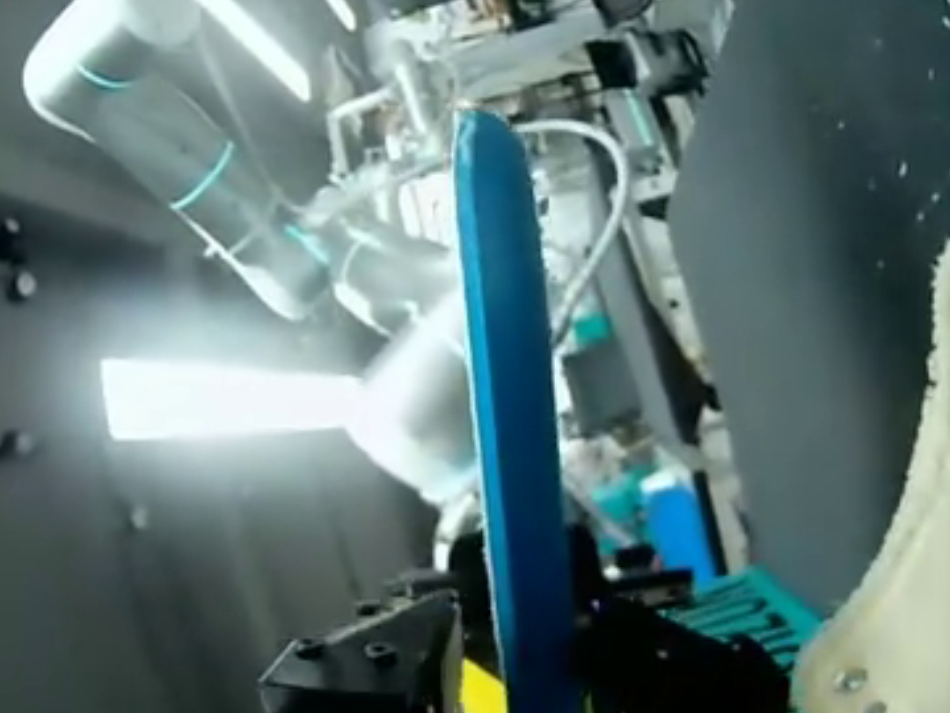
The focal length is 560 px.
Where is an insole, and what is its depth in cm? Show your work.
Position in the image: (500, 413)
Endpoints: (488, 570), (567, 562)
Apparent span = sqrt((567 - 488)^2 + (570 - 562)^2) = 79 px
Real span: about 1.2 cm
Distance from the camera = focal length * real span / apparent span = 560 * 1.2 / 79 = 8.5 cm
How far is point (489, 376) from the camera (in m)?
0.08
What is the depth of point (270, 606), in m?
3.15
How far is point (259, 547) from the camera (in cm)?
322.3
